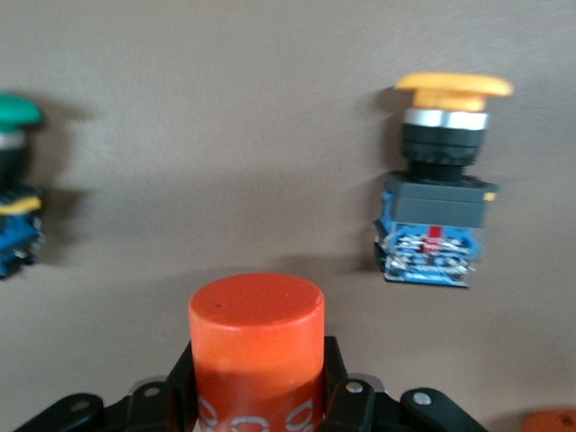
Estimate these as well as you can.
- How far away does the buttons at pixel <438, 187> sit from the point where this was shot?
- Approximately 5.3 in.
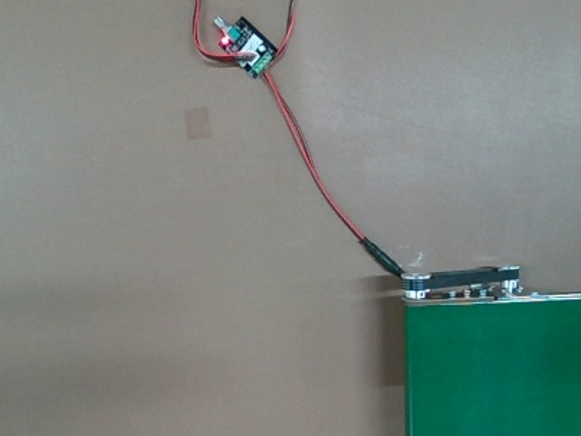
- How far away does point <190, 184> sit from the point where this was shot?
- Approximately 21.8 in.
